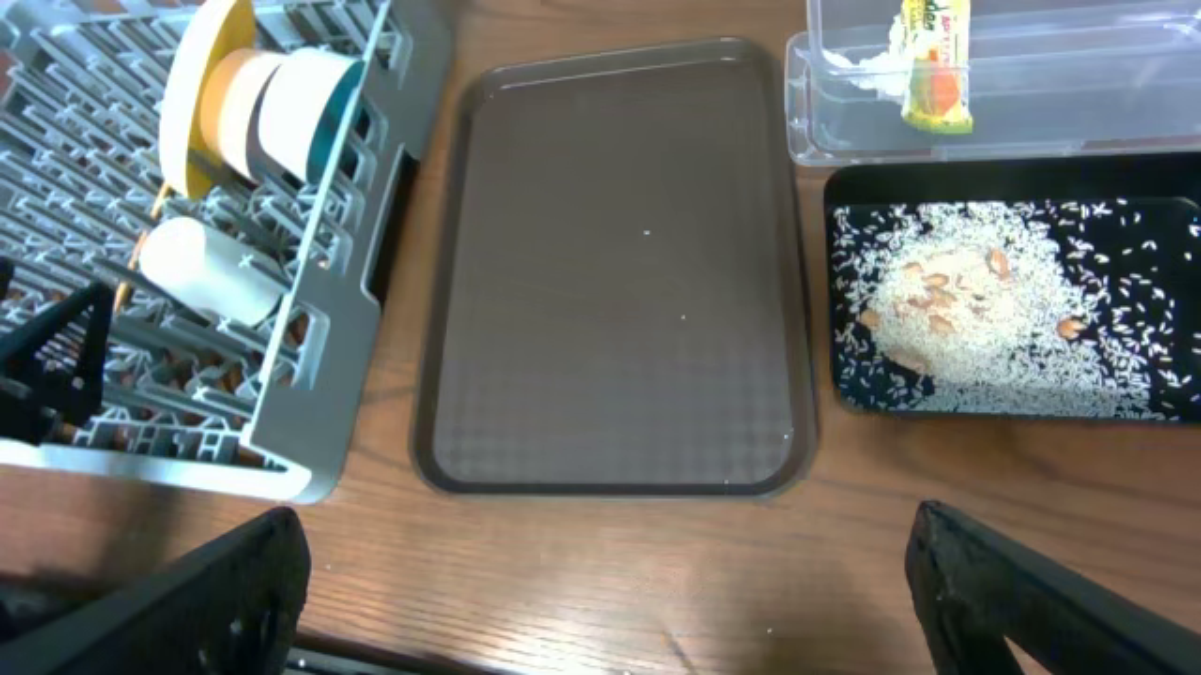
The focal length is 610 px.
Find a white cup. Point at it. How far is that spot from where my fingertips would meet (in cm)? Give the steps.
Where the fingertips would meet: at (593, 557), depth ≈ 9.5 cm
White cup: at (194, 261), depth ≈ 46.2 cm
Ahead = object depth - fingertip depth = 46.2 - 9.5 = 36.7 cm
Right of the fingertips ≈ -30.6 cm
Down from the fingertips ≈ -9.1 cm
Straight-line distance = √(ahead² + right² + down²) = √(36.7² + (-30.6)² + (-9.1)²) = 48.6 cm
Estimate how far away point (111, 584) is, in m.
0.50
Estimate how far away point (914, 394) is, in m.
0.42
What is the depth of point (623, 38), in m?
0.59
